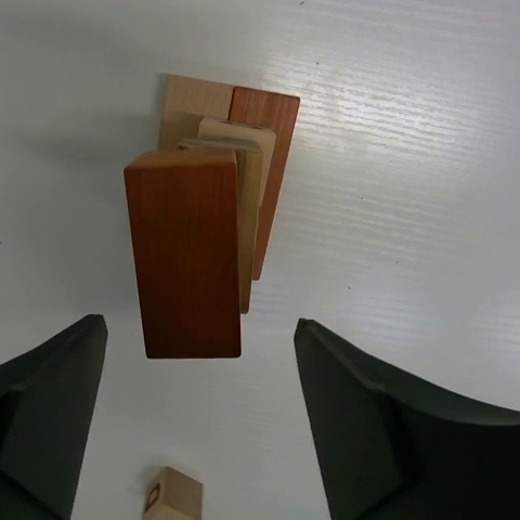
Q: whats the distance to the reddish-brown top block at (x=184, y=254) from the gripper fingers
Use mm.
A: 40 mm
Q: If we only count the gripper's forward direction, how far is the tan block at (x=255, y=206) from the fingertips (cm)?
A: 3 cm
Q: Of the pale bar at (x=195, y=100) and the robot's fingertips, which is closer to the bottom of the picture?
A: the robot's fingertips
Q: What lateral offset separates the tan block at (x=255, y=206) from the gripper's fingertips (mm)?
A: right: 20 mm
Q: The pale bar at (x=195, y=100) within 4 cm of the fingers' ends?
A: no
